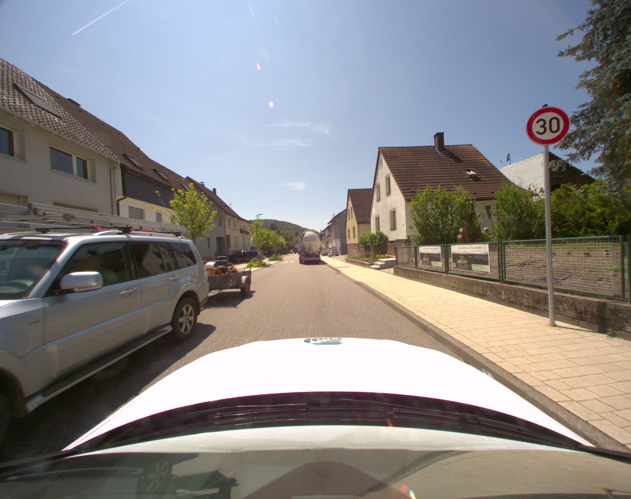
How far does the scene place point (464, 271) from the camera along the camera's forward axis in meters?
6.80

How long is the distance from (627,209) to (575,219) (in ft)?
5.30

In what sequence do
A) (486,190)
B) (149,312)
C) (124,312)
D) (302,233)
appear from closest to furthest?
(124,312) < (149,312) < (486,190) < (302,233)

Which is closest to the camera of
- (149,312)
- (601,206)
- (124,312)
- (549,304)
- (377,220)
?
(124,312)

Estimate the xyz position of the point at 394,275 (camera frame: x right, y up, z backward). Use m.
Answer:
(3.49, -1.26, -10.98)

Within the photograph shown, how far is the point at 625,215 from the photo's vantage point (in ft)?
29.3

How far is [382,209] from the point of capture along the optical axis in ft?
65.6

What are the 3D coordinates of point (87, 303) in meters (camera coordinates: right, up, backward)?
(-2.37, -0.56, -2.41)

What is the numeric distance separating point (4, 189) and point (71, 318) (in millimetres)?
12079

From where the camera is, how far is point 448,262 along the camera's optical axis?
7.17 m

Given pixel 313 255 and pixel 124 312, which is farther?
pixel 313 255

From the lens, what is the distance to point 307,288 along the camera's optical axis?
9433mm

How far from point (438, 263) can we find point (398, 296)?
334 centimetres

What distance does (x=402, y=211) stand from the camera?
15873 mm

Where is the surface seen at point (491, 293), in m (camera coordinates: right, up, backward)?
(3.92, -1.03, -5.38)

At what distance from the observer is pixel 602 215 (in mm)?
9251

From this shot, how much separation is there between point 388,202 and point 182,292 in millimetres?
16702

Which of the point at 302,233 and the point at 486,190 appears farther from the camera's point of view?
the point at 302,233

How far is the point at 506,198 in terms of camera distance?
10.4 meters

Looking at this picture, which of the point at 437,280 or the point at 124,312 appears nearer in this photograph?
the point at 124,312

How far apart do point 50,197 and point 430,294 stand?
631 inches

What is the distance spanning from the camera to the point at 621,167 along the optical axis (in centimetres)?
765

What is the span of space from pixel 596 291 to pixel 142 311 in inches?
254
